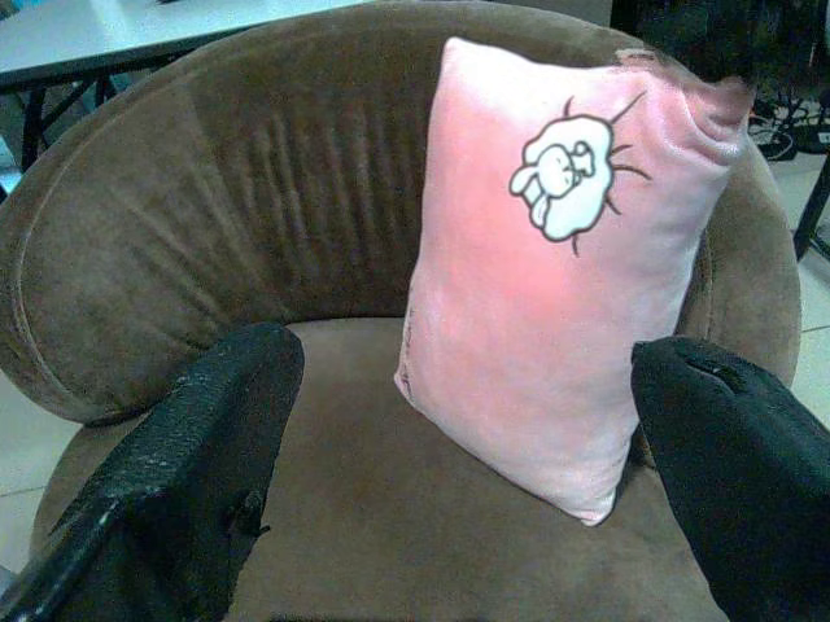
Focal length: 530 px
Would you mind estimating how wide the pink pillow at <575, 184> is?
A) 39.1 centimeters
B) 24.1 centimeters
B
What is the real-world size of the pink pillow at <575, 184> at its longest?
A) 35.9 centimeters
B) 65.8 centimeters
A
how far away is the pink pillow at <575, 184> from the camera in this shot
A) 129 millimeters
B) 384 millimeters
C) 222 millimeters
B
